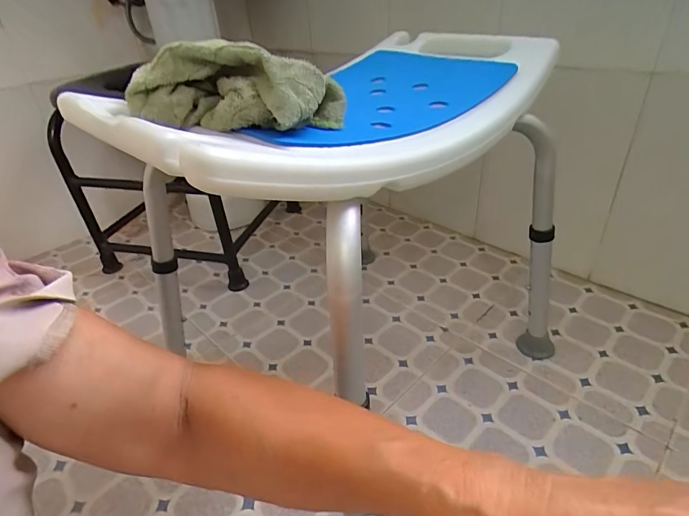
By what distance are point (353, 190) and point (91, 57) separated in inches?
42.48

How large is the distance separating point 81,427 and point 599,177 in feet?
2.784

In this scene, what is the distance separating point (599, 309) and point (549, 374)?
0.685 feet

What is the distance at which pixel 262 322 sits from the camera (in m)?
0.775

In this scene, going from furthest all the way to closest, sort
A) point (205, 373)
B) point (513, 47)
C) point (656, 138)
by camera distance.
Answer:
1. point (656, 138)
2. point (513, 47)
3. point (205, 373)

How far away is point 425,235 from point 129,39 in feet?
2.959

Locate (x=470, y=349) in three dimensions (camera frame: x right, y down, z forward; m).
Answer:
(0.207, 0.151, 0.687)

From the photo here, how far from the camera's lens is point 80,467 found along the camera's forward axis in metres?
0.560

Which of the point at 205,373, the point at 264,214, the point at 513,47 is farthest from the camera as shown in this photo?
the point at 264,214

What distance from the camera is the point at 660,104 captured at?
2.165 feet

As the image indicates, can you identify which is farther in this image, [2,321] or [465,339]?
[465,339]

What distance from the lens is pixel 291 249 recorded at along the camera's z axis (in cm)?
100.2

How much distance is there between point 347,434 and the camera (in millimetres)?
230

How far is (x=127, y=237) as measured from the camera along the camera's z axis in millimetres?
1137

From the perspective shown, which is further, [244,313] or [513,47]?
[244,313]

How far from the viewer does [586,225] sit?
81.4cm

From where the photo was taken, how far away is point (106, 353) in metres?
0.220

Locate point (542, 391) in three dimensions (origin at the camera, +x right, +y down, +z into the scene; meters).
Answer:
(0.292, 0.197, 0.616)

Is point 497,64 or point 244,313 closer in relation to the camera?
point 497,64

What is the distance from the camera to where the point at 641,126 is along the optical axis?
68.6 centimetres

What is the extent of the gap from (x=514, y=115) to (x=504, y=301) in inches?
17.64

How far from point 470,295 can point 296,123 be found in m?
0.614

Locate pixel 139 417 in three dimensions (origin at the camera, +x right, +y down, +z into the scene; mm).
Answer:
(-114, 89, 233)
